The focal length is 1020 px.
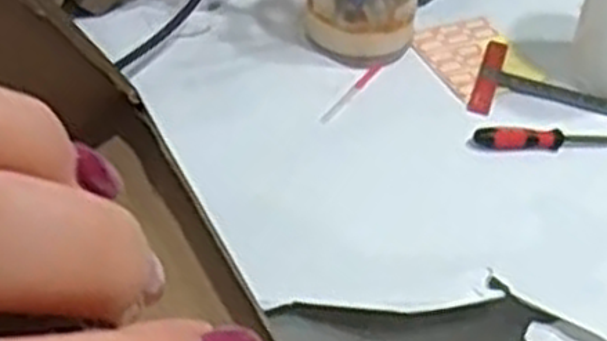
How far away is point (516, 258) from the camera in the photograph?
602 mm

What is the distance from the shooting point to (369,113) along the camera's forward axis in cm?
68.5

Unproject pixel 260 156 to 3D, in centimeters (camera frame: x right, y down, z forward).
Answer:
(-2.7, -0.9, 64.4)

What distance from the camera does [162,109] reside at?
2.185 feet

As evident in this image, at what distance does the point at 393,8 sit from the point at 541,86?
122 mm

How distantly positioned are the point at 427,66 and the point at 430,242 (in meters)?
0.169

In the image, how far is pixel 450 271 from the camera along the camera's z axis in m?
0.589

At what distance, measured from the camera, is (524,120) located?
2.253 feet

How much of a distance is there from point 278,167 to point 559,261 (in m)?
0.181

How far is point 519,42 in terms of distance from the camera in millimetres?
769

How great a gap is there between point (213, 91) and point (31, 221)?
0.561m

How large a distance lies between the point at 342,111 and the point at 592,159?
170mm

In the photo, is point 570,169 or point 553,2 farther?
point 553,2

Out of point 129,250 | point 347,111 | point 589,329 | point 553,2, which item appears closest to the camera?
point 129,250

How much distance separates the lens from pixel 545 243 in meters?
0.612

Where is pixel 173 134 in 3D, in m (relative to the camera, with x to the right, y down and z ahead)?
(-0.081, -0.023, 0.641)

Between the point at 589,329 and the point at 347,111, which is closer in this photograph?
the point at 589,329

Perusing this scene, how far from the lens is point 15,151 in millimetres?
151

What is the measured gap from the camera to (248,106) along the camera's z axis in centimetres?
68.3

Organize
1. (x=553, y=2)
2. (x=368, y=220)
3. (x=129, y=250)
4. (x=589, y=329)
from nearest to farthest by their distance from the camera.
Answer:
(x=129, y=250)
(x=589, y=329)
(x=368, y=220)
(x=553, y=2)

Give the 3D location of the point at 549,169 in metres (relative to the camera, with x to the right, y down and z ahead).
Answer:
(0.160, -0.001, 0.656)

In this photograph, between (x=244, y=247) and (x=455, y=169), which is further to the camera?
(x=455, y=169)

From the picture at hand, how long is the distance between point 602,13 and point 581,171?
0.390ft
